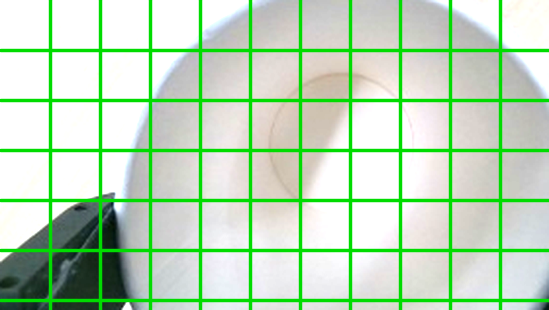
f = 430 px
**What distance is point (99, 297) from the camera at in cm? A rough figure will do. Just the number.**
7

